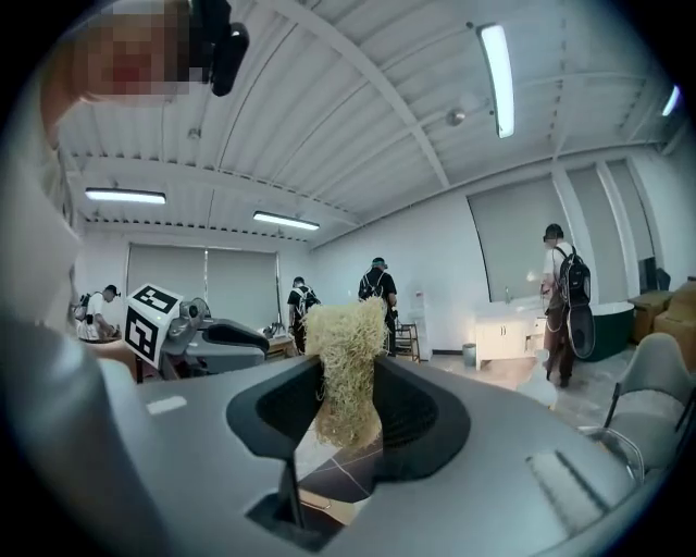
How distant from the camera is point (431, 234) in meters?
2.552

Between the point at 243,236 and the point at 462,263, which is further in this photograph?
the point at 243,236

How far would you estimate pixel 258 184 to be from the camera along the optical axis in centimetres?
185.5

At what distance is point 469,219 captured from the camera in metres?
2.146

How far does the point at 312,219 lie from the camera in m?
3.269

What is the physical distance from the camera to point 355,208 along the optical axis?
3018 millimetres

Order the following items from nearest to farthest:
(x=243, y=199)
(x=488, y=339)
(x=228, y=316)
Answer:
(x=488, y=339)
(x=243, y=199)
(x=228, y=316)

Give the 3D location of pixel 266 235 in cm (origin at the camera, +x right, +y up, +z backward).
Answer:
(-205.7, 96.8, -368.2)

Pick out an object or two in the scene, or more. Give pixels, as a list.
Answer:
- scrubber [348,358]

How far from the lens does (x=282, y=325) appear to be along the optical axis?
3582mm

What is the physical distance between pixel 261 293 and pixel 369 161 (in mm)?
3424

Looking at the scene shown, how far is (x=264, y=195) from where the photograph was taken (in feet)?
6.390

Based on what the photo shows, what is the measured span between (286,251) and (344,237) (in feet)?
5.120

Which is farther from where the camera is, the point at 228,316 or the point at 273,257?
the point at 273,257

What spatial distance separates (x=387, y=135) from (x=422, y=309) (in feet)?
7.789

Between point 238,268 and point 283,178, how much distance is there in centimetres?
237.8

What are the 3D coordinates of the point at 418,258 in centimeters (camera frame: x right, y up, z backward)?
(114.7, 29.1, -270.0)

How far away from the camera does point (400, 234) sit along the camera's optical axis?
290.4 centimetres
